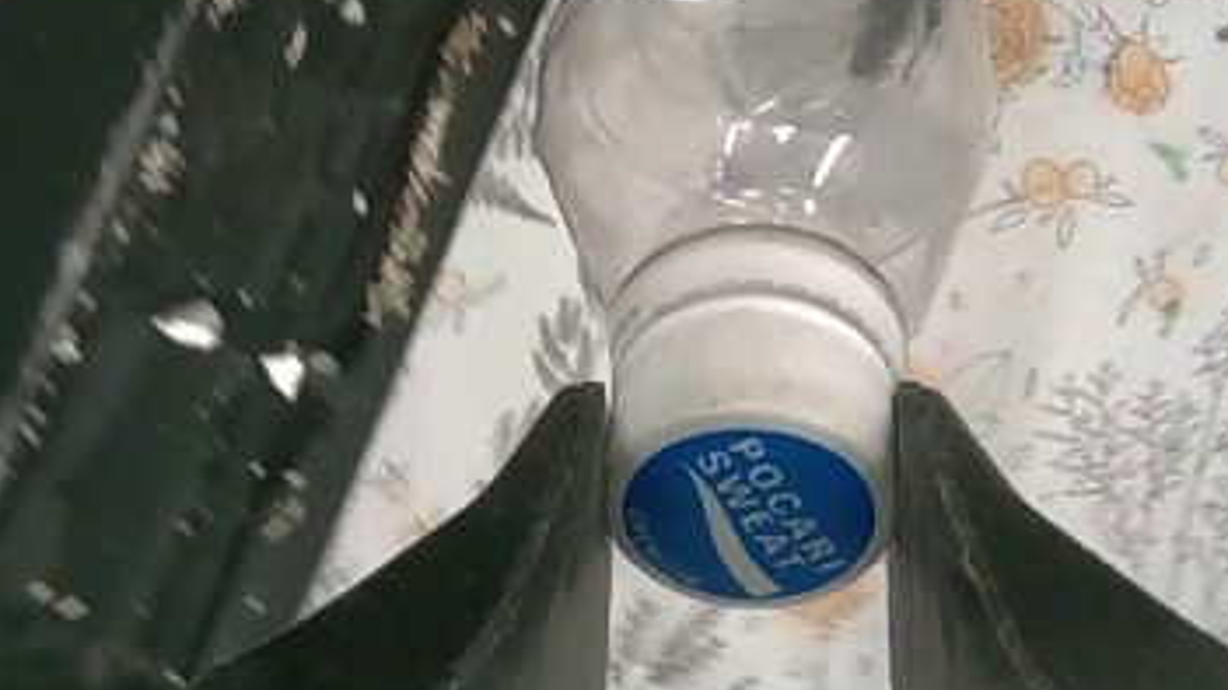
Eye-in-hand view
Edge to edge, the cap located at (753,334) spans 0.027m.
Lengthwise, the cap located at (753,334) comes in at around 0.038m.
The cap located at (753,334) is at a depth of 0.134m.
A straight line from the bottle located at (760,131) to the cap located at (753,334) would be 0.030m long.
